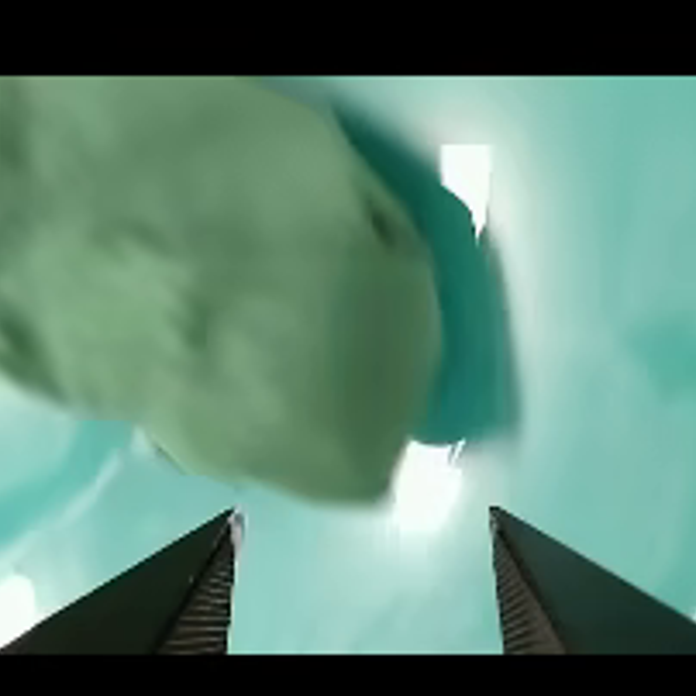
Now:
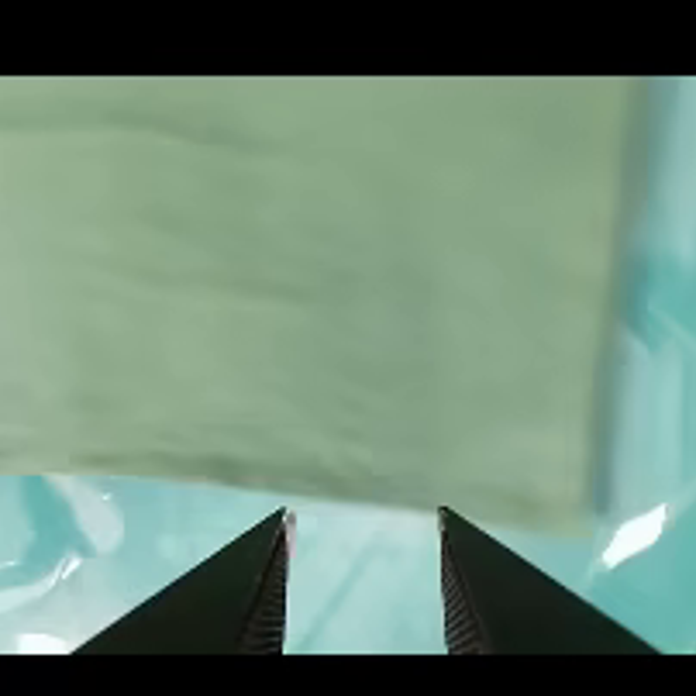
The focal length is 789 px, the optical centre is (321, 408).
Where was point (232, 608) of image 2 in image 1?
on the gripper
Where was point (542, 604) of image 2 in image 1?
on the gripper
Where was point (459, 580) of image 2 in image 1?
on the gripper
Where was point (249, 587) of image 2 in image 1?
on the gripper
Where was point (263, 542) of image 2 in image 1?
on the gripper
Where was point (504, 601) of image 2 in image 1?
on the gripper
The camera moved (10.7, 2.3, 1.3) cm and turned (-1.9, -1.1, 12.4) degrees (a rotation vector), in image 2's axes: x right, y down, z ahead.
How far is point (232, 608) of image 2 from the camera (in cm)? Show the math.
Match in image 1: it moves with the camera, so can't triangulate
Depth by eye ≈ 12.1 cm
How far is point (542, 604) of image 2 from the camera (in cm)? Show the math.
Match in image 1: it moves with the camera, so can't triangulate
Depth by eye ≈ 11.8 cm
